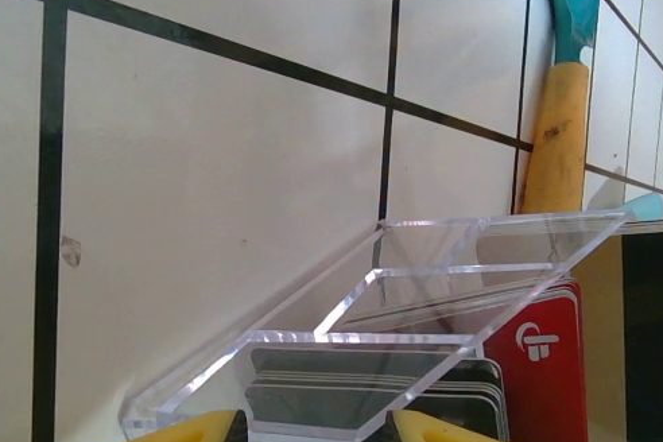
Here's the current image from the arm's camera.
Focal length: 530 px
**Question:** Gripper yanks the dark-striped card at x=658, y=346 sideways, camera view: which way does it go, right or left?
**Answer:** left

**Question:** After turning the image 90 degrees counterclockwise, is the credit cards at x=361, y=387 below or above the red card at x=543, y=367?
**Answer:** below

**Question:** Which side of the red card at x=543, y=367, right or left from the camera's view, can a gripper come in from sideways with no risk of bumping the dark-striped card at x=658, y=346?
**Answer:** left

